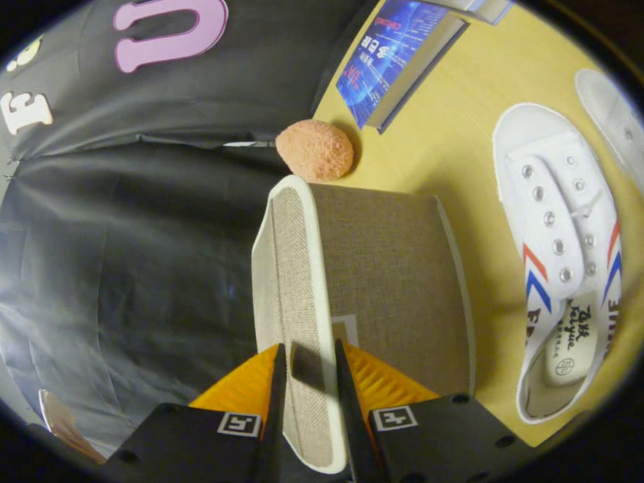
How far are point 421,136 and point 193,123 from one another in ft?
2.304

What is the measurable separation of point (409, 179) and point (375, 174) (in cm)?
8.4

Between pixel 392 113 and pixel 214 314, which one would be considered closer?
pixel 392 113

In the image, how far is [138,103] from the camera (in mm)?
502

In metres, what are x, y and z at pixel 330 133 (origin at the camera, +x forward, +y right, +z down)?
(0.388, 0.016, -0.210)

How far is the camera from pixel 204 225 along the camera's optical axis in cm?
64.7

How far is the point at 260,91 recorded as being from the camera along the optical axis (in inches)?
23.21

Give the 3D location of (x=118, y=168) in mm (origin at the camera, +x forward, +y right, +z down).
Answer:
(605, -679, -292)

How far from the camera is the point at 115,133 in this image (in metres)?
0.563

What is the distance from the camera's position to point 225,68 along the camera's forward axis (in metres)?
0.488

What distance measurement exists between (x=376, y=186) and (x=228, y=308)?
0.491 metres

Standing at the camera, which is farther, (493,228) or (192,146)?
(192,146)

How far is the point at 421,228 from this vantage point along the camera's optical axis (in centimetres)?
21.4

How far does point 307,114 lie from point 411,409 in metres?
0.826

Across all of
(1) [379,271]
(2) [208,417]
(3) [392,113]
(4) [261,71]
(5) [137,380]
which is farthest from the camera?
(4) [261,71]

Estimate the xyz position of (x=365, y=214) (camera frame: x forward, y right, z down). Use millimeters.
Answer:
(188, 33, -24)

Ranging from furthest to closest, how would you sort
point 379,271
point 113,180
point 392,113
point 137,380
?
point 113,180
point 137,380
point 392,113
point 379,271

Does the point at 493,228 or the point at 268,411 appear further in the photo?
the point at 493,228

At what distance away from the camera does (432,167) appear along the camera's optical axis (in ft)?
0.848

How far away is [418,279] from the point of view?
19.4 centimetres

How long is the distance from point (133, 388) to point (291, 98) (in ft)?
3.441

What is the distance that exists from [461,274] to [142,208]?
30.79 inches

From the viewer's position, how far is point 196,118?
2.053 ft
